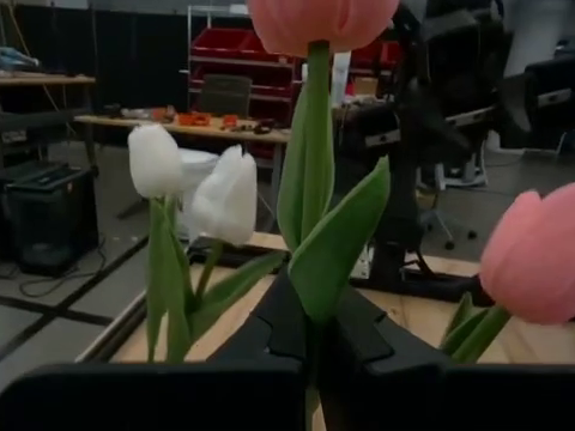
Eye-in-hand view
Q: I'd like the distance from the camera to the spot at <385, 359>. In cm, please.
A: approximately 5.9 cm
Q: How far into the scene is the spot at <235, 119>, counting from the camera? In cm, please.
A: approximately 312.4 cm
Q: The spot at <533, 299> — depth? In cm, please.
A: approximately 12.8 cm
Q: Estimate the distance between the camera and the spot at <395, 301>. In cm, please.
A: approximately 68.3 cm
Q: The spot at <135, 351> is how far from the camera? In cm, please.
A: approximately 51.5 cm
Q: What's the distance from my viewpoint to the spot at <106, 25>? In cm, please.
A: approximately 412.4 cm
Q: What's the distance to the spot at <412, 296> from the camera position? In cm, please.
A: approximately 70.3 cm
